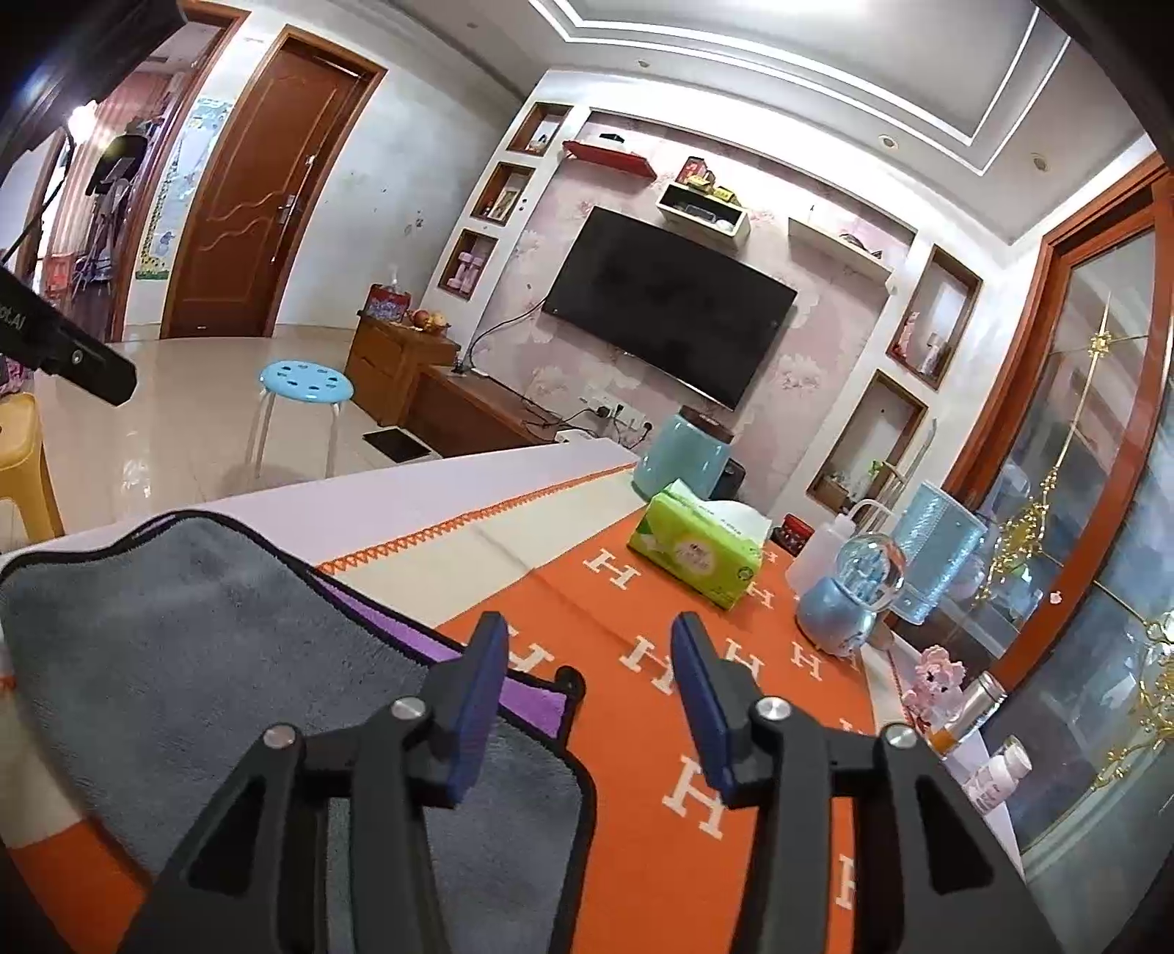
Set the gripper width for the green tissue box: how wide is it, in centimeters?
13.2
